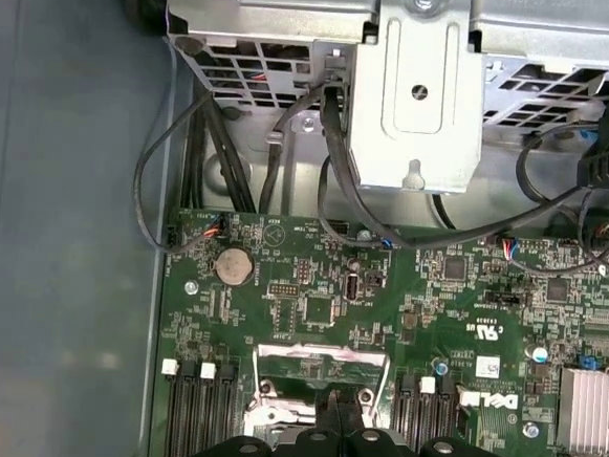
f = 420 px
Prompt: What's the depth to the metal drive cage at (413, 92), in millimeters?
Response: 154

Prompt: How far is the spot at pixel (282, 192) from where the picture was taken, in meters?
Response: 0.250

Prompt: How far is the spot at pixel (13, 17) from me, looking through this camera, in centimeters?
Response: 11.7

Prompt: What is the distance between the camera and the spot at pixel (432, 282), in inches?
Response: 9.1

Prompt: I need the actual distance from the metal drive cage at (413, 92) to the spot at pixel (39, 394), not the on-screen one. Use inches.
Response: 6.6

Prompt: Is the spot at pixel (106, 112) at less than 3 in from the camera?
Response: No.

